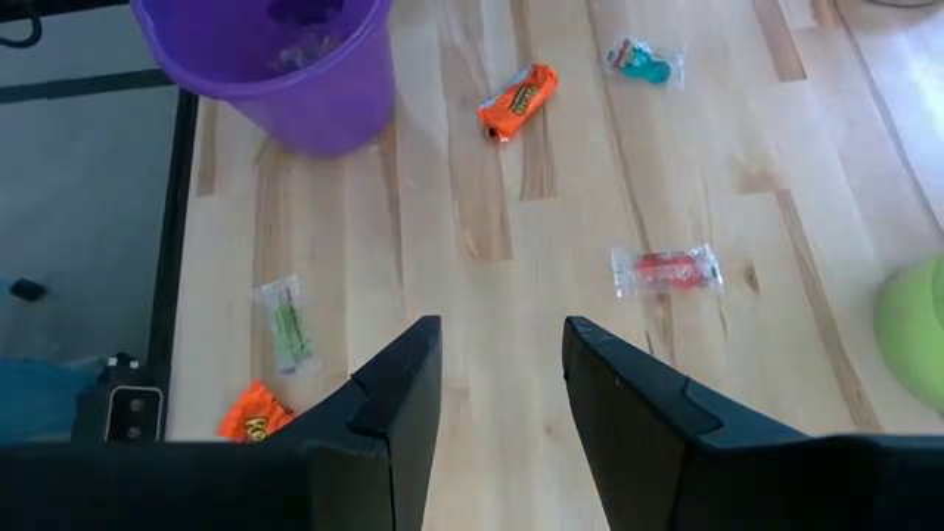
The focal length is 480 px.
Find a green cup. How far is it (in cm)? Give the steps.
Pixel: (909, 307)
Edges: (909, 269), (909, 390)
Size in the image = 390 - 269 = 121 px
Actual size ≈ 8.0 cm
Distance from the camera = focal length * actual size / size in the image = 480 * 8.0 / 121 = 31.7 cm
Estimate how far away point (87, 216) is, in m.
1.405
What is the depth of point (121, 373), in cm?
33.2
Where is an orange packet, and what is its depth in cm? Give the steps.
Pixel: (509, 108)
Edges: (485, 131), (549, 67)
Size in the image = sqrt((549 - 485)^2 + (131 - 67)^2) = 91 px
Actual size ≈ 8.0 cm
Distance from the camera = focal length * actual size / size in the image = 480 * 8.0 / 91 = 42.2 cm
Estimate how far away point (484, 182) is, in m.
0.395
